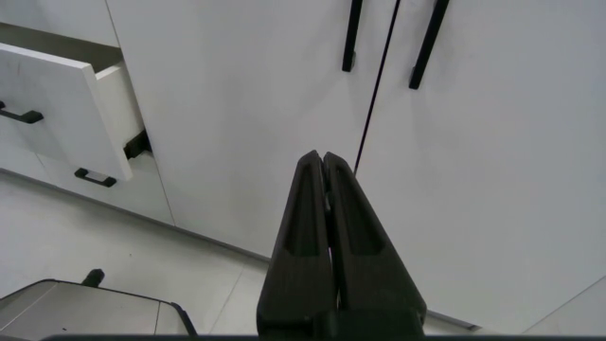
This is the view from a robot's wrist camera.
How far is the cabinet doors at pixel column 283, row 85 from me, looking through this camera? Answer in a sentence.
The cabinet doors at pixel column 283, row 85 lies at roughly 42.7 centimeters from the camera.

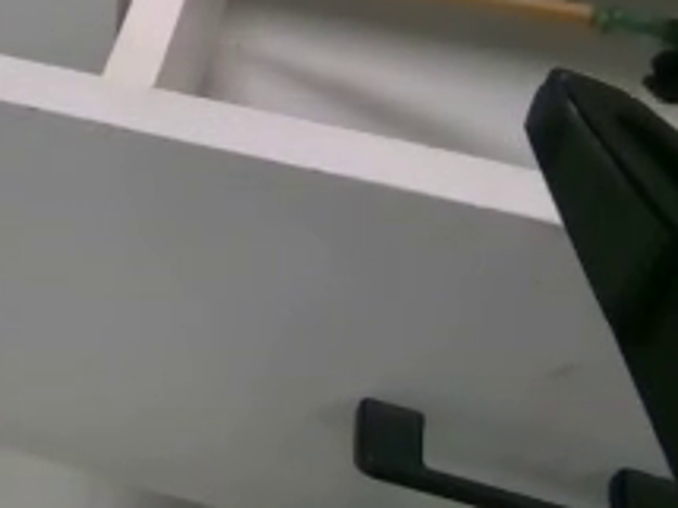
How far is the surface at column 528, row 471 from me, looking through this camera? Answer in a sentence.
The surface at column 528, row 471 lies at roughly 38.1 centimeters from the camera.

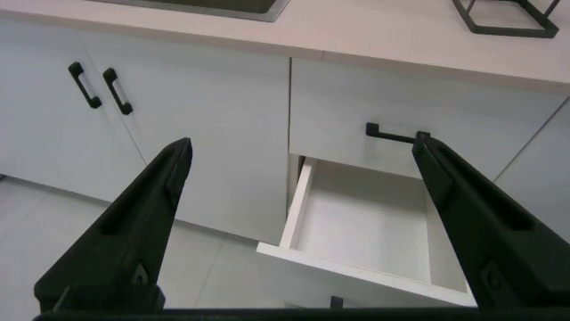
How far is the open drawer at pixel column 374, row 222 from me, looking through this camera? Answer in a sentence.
The open drawer at pixel column 374, row 222 lies at roughly 69.0 centimeters from the camera.

